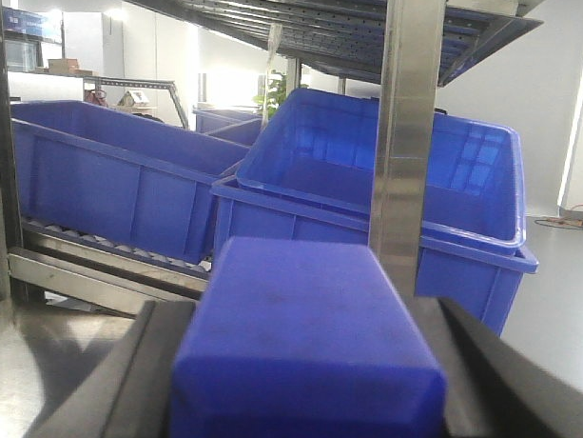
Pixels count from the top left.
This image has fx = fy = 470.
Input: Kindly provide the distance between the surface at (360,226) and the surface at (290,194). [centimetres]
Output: About 11.1 cm, straight-line.
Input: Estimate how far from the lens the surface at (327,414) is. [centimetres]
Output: Estimated at 7.2 cm.
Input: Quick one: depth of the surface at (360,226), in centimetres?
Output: Approximately 64.2 cm.
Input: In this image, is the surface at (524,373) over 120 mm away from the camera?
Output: No
